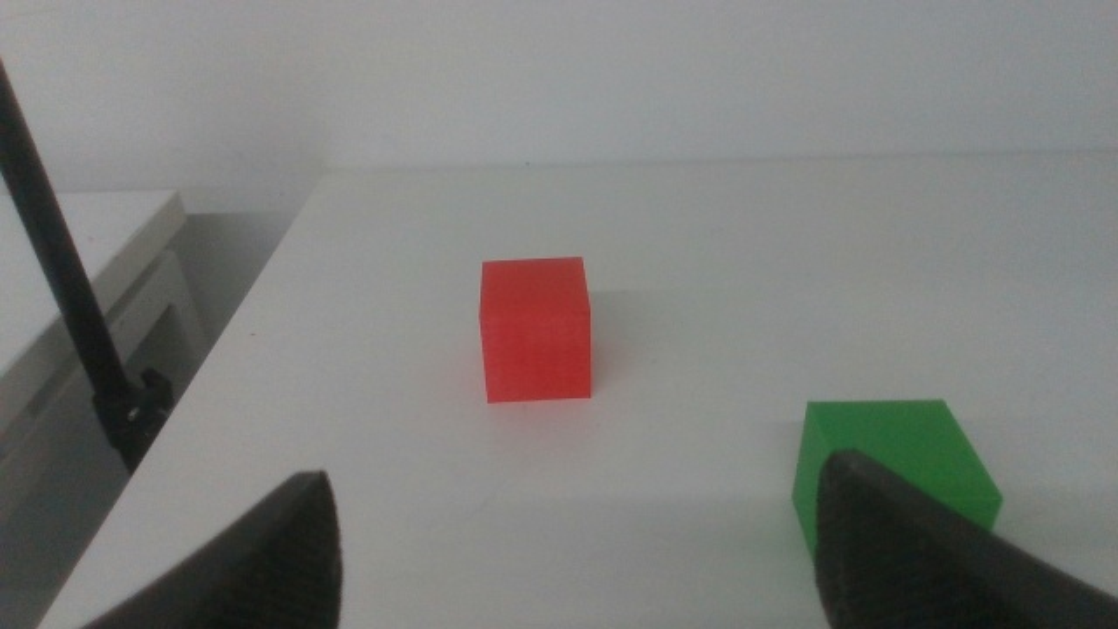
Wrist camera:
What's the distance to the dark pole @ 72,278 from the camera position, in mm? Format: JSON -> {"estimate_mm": 433}
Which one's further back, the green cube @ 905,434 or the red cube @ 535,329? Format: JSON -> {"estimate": "red cube"}
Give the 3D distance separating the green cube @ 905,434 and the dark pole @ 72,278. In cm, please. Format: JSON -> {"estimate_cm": 42.1}
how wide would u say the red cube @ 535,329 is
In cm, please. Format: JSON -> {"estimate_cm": 5.0}
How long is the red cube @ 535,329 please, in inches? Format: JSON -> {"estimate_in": 2.8}
